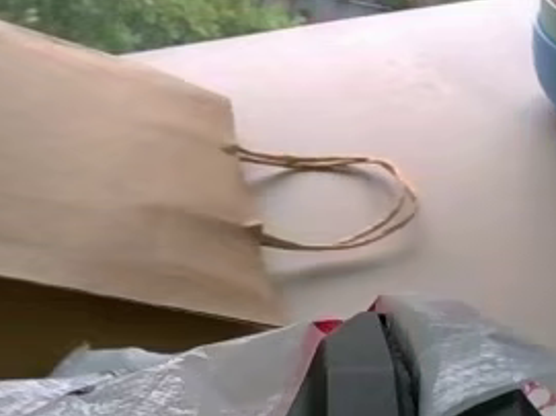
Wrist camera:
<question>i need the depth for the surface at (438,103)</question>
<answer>47.0 centimeters.</answer>
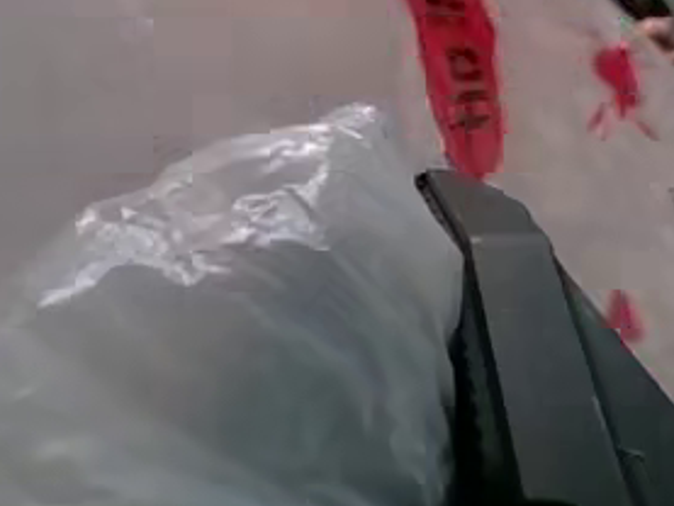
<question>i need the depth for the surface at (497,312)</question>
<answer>7.2 centimeters.</answer>
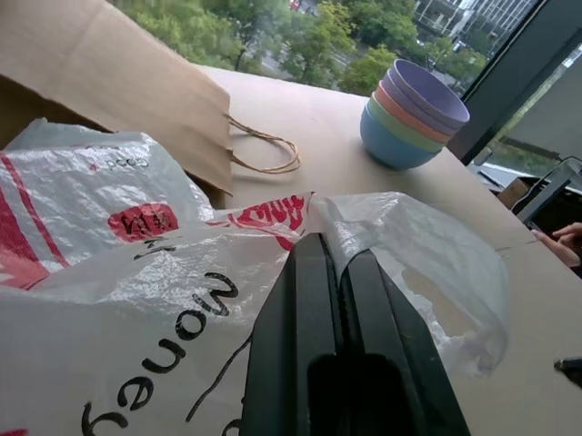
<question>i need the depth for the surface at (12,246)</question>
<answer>15.3 centimeters.</answer>
